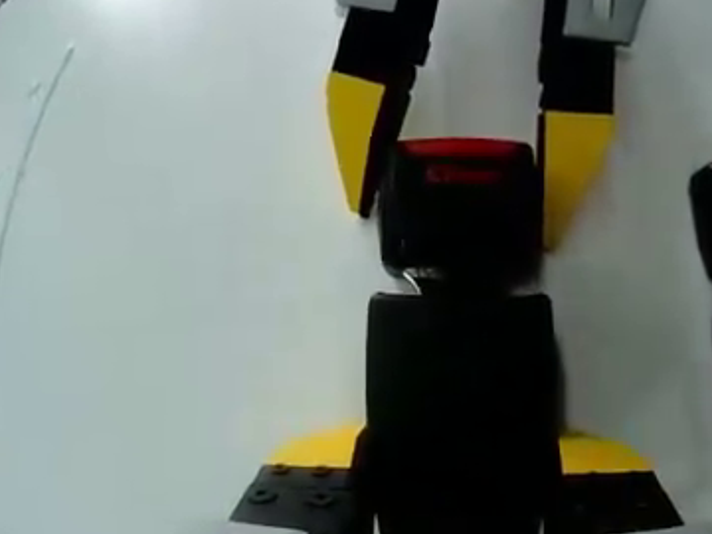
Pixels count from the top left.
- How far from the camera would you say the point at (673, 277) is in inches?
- 4.8 inches
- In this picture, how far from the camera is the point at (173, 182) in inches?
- 7.2 inches
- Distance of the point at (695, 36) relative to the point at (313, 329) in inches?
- 9.5 inches
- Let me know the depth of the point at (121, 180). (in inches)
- 7.6 inches
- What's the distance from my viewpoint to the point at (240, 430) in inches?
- 5.7 inches
